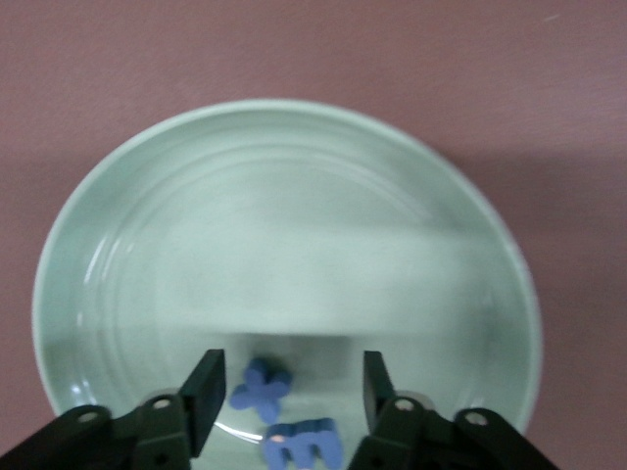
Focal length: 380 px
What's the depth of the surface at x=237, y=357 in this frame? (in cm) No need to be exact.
18 cm

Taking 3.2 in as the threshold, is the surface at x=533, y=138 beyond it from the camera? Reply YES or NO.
YES

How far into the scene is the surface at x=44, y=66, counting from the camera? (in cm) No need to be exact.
16 cm

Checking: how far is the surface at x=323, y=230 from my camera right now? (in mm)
158 mm

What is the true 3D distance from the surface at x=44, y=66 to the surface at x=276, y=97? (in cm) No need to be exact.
10 cm

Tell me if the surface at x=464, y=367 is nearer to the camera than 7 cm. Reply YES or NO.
NO

